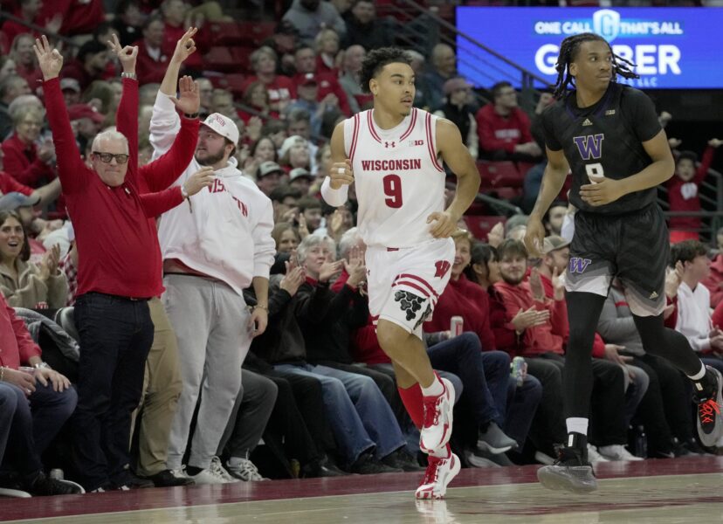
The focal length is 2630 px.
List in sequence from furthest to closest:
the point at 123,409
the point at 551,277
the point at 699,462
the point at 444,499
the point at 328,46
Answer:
the point at 328,46
the point at 551,277
the point at 699,462
the point at 123,409
the point at 444,499

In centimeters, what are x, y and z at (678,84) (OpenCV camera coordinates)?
(422, -237, 3509)

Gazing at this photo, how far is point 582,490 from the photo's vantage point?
37.5ft

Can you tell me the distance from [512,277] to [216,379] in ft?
15.0

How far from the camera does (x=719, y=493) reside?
1200 centimetres

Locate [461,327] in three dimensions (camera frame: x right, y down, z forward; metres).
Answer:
(0.68, 0.44, 17.92)

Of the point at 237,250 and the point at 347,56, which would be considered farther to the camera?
the point at 347,56

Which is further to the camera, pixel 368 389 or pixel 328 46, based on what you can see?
pixel 328 46

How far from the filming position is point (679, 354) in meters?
12.9

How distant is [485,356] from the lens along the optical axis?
18.1 meters

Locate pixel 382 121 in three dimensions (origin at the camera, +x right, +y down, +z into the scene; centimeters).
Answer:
(10, -68, 1276)

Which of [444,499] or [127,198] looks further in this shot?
[127,198]

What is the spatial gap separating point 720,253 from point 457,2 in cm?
1149

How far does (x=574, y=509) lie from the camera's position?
10.5 m

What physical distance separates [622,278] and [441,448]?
117 centimetres

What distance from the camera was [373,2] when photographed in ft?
107

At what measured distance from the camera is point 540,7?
34.5 metres

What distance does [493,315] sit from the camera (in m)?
19.1

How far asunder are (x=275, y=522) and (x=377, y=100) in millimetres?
3346

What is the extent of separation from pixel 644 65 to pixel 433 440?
2298 centimetres

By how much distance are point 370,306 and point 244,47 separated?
19.1 m

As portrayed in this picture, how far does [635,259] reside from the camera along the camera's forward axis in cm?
1216

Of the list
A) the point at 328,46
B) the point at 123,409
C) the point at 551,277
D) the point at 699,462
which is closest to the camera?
the point at 123,409
